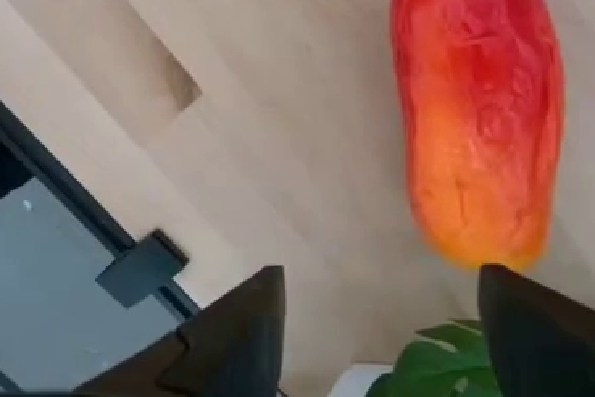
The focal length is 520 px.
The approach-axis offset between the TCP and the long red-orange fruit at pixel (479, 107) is 2.5 in.
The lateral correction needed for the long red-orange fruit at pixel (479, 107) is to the right.
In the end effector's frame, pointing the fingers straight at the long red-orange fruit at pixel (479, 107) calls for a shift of 1.4 in right and 1.0 in up.
